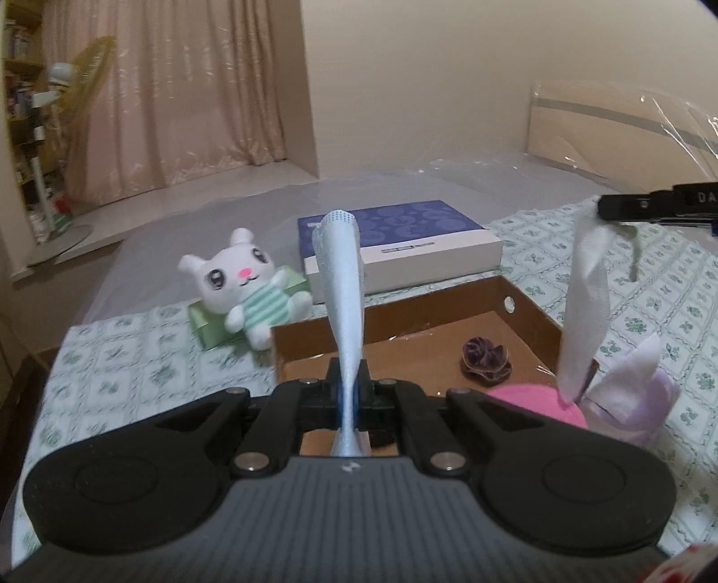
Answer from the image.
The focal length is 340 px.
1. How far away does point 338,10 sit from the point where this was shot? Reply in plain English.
About 0.99 m from the camera.
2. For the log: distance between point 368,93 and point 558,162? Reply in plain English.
I'd say 1.05 m.
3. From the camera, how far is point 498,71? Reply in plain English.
1.34 m or so.
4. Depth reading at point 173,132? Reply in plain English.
I'd estimate 1.59 m.
